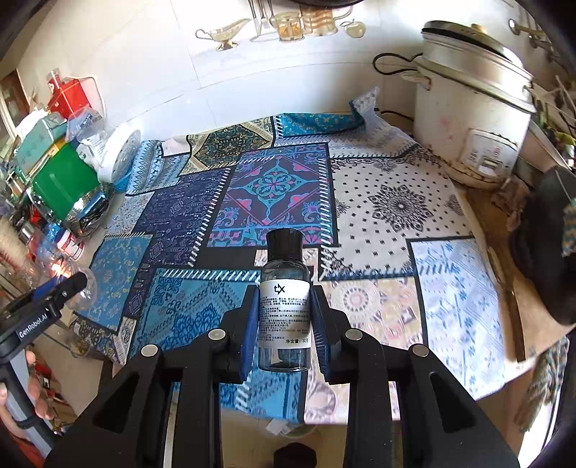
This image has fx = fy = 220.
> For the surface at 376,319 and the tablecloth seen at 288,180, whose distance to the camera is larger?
The tablecloth seen at 288,180
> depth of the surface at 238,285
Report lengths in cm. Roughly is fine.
28 centimeters
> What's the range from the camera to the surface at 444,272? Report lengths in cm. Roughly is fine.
23 centimeters
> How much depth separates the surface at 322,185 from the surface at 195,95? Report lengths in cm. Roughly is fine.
8 centimeters
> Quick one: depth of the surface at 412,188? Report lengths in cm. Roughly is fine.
32 centimeters
